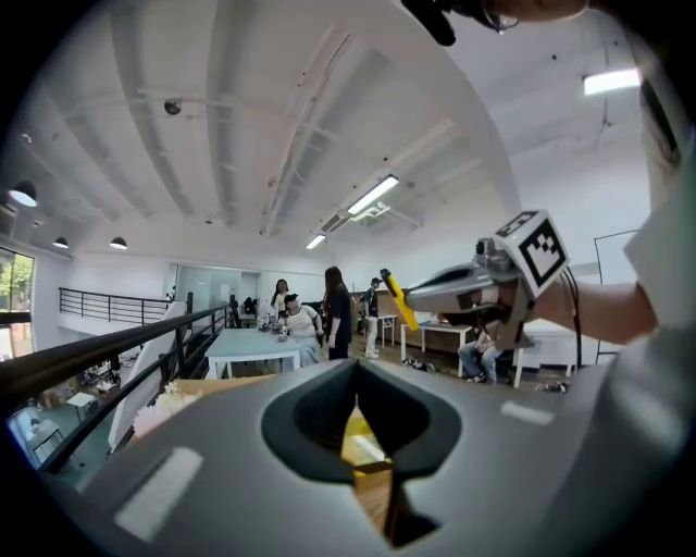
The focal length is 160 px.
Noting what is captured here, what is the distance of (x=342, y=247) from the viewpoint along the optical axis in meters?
6.334

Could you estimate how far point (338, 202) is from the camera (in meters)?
3.826

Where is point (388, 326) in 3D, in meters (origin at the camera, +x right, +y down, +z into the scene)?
(0.959, 1.271, 4.171)

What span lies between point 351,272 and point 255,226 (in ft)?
12.365

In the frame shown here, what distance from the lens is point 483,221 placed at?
2.468m

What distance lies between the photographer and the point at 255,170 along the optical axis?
2.670 metres

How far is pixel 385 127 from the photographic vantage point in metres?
1.862

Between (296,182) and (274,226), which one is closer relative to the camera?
(296,182)

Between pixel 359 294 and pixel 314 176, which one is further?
pixel 359 294

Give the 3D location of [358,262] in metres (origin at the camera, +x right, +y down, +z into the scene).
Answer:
(0.201, -0.539, 5.459)

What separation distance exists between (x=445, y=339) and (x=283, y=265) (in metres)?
5.568

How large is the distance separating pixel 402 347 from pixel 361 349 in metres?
1.085

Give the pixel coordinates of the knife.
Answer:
[399, 301]

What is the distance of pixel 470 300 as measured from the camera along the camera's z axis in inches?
6.11

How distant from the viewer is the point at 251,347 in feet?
4.459

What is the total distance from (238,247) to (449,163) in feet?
20.778

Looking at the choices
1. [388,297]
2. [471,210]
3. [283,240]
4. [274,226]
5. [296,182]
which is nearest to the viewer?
[471,210]

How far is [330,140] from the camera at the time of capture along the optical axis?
83.33 inches
